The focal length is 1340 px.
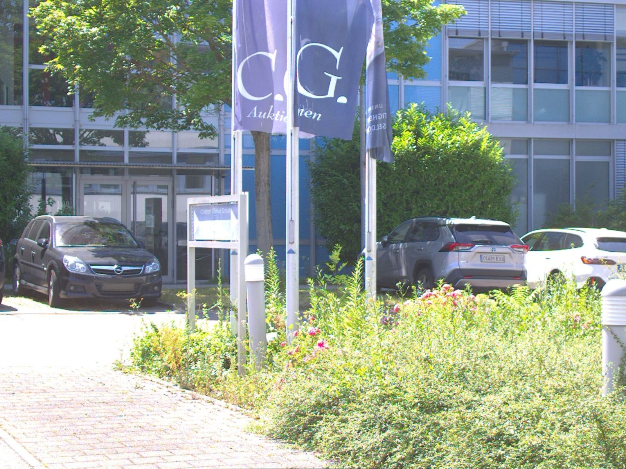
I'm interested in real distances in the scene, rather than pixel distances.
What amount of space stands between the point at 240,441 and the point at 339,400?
0.84m

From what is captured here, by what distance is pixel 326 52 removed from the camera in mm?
11486

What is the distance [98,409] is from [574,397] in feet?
16.5

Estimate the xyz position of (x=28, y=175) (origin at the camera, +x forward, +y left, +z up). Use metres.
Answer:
(27.66, 5.87, 1.20)

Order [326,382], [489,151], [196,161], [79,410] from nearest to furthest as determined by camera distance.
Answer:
[326,382]
[79,410]
[489,151]
[196,161]

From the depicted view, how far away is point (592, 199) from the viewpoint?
33344 mm

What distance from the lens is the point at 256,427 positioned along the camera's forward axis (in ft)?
31.5

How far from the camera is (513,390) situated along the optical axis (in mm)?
7492

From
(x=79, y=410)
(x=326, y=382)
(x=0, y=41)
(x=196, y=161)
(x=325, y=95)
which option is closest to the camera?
(x=326, y=382)

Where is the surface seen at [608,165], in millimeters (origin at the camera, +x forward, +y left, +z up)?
(35971, -7945, 1853)

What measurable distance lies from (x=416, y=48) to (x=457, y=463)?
1697 cm

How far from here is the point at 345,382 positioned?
8.37 m

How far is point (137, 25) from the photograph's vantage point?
75.6 ft

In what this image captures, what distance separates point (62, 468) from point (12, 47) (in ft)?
95.7

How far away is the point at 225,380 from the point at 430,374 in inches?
155

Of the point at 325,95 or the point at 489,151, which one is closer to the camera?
the point at 325,95

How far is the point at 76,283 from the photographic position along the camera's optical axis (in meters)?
21.2

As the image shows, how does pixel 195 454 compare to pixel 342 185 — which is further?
pixel 342 185

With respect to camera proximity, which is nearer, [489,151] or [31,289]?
[31,289]

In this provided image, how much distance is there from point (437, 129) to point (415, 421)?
23194 mm

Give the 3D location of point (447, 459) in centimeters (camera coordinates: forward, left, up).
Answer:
(709, -71, -118)

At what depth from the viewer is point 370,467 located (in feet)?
25.2

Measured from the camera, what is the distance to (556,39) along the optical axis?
116 ft
